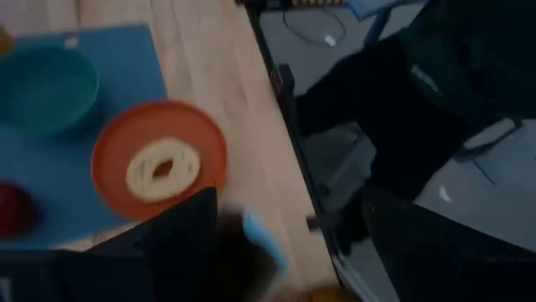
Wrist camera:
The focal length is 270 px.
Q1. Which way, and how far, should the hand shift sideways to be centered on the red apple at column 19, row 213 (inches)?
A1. 12.7 inches left

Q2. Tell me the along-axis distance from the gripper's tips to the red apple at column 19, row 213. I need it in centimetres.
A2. 19.3 centimetres

